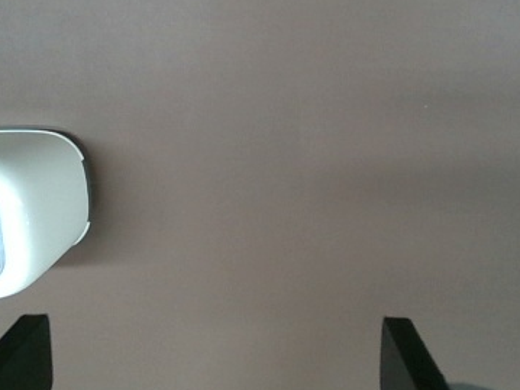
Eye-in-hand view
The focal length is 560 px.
Measured from the fingertips, the toaster at (45,197) is 0.386 m away.
